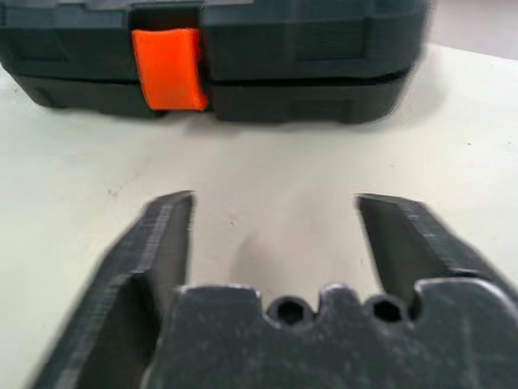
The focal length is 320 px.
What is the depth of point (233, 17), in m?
0.129
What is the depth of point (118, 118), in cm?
18.5
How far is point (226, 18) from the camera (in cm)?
12.9
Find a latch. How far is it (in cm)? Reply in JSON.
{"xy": [167, 69], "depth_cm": 14.5}
